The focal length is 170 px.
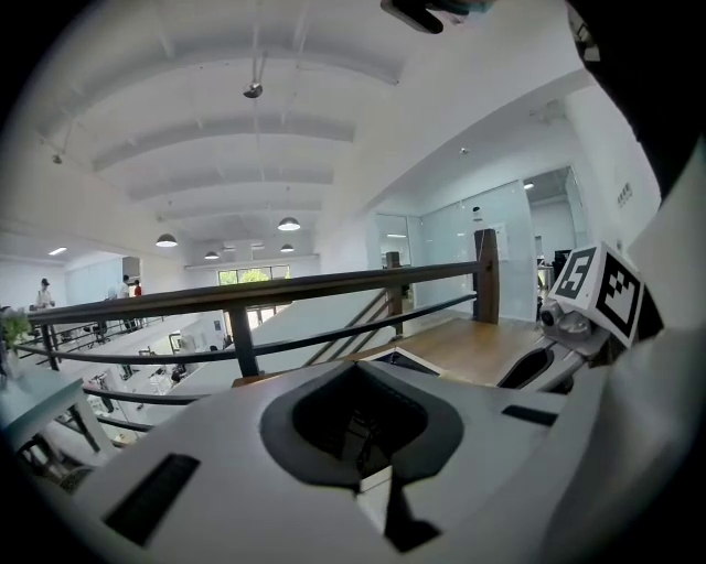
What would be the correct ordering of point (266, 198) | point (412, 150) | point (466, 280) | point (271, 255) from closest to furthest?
point (412, 150), point (466, 280), point (266, 198), point (271, 255)

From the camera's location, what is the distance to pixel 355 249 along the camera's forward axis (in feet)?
12.822

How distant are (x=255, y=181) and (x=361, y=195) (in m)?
2.662

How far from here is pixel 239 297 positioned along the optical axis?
1.558 feet

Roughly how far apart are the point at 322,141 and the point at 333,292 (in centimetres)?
354.9

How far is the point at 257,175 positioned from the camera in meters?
3.277

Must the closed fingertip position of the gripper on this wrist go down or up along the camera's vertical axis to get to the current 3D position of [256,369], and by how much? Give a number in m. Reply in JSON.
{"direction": "down", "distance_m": 0.270}

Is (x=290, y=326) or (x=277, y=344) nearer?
(x=277, y=344)

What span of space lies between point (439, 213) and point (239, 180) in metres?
4.783

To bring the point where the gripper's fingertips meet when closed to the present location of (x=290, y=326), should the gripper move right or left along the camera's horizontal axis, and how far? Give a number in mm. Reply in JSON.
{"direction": "left", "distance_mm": 783}

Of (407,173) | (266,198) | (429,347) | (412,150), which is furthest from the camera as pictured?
(266,198)

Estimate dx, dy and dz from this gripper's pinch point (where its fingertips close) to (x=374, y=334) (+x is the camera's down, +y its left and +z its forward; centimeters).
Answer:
(73.5, -31.0, 227.5)

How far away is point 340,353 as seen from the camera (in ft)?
6.980

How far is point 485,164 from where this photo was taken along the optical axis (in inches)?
84.91

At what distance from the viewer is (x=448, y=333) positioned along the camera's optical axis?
2.087 ft

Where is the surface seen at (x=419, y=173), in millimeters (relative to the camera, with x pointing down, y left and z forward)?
(-1357, -838, 1800)

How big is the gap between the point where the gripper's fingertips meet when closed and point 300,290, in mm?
482

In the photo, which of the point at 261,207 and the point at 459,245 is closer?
the point at 459,245

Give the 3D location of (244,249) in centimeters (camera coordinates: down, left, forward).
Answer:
(-114.4, 391.3, 534.3)

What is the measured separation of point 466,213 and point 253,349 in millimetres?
3970

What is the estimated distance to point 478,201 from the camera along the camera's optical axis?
2628 mm

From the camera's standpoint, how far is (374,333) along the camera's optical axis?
7.821 ft

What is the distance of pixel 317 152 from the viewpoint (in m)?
3.012

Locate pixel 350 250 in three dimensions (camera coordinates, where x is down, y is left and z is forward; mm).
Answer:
(-773, 70, 4155)

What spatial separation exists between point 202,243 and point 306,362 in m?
6.187

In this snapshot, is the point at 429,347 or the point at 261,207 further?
the point at 261,207

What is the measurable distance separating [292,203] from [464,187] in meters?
4.634
